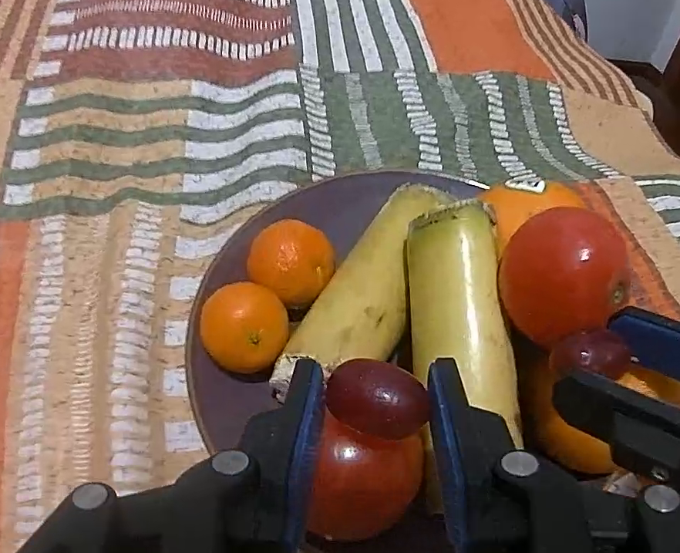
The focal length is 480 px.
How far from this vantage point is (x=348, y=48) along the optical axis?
1.067 ft

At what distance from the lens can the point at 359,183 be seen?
0.784 ft

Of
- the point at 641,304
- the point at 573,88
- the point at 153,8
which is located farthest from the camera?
the point at 573,88

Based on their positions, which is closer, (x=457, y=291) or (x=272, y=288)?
(x=457, y=291)

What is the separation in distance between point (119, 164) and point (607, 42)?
1950 mm

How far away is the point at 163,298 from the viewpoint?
204mm

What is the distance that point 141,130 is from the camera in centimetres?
26.0

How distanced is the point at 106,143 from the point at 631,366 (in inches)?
11.13

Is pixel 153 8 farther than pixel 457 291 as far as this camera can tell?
Yes

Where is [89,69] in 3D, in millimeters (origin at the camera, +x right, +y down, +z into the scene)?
(-169, -133, 260)

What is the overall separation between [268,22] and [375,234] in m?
0.238

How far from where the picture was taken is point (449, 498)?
0.079m

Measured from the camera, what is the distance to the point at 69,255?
21.8 cm

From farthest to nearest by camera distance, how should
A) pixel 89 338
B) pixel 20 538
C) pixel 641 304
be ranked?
pixel 641 304
pixel 89 338
pixel 20 538

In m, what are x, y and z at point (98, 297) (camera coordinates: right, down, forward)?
(-0.114, 0.011, 0.203)

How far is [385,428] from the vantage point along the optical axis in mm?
116

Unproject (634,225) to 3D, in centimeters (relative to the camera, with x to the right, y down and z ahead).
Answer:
(18.1, -3.0, 25.1)

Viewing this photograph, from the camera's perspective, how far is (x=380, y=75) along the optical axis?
0.315 metres

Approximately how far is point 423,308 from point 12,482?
0.186m

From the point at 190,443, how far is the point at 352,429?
2.88 inches

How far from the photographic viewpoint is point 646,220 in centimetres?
25.4

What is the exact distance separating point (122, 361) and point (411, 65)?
0.907ft

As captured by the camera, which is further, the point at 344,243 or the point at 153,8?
the point at 153,8
